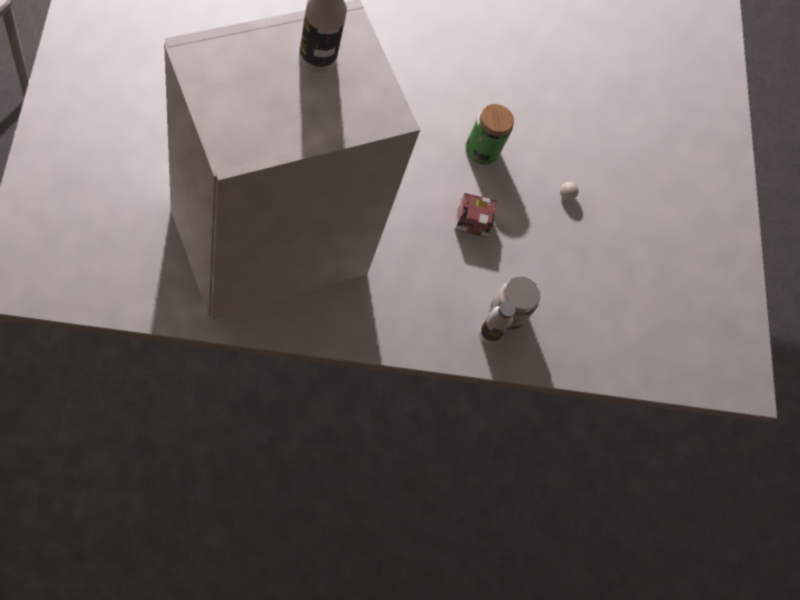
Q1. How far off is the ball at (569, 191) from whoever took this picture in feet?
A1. 7.0

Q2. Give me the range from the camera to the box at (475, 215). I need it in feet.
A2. 6.7

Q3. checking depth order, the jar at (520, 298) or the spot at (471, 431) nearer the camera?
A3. jar at (520, 298)

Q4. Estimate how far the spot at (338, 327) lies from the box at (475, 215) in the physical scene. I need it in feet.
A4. 1.2

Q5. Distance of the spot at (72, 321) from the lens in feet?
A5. 6.1

